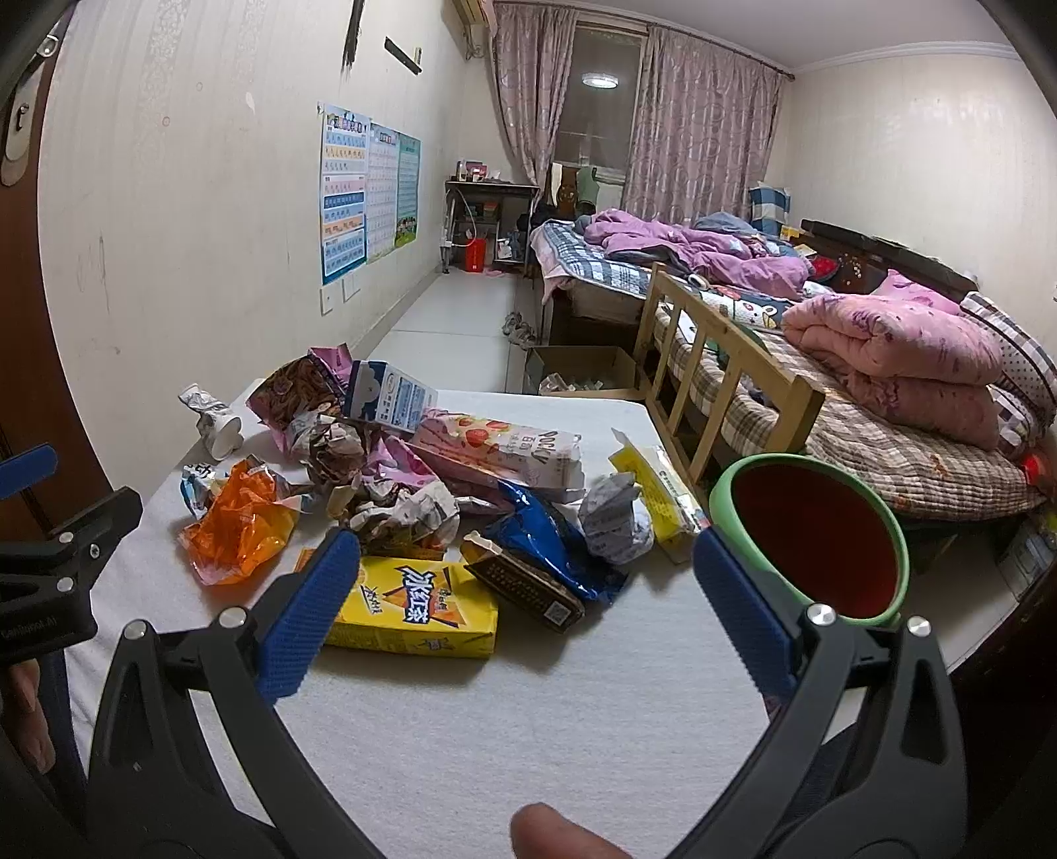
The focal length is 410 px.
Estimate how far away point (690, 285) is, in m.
1.20
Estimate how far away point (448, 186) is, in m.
2.71
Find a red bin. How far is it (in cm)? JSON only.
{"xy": [475, 252], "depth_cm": 298.6}
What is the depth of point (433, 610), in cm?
22.1
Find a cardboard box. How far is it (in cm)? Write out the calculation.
Position in the image: (383, 395)
Edges: (384, 424), (397, 369)
Span in the image = √((397 - 384)² + (424 - 369)²) = 57 px
True span ≈ 4.9 cm
Distance = focal length · true span / span in the image = 410 · 4.9 / 57 = 35.2 cm
